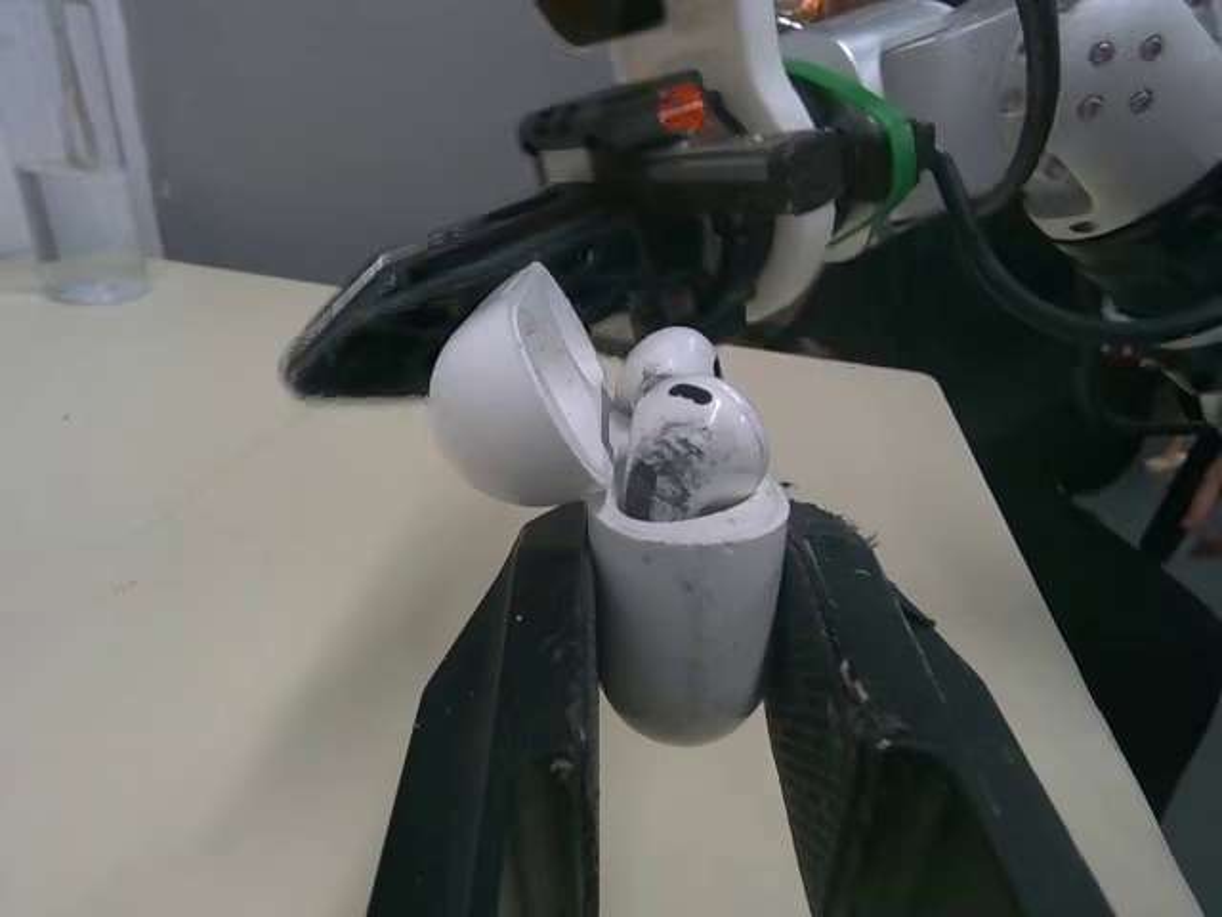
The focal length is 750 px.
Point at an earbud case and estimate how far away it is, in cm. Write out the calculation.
Position in the image: (524, 419)
Edges: (493, 294), (759, 690)
Size in pixels = √((759 - 493)² + (690 - 294)²) = 477 px
True size ≈ 5.1 cm
Depth = focal length · true size / size in pixels = 750 · 5.1 / 477 = 8.0 cm
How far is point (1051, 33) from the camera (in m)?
0.165
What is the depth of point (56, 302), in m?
0.578
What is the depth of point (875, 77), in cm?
17.9
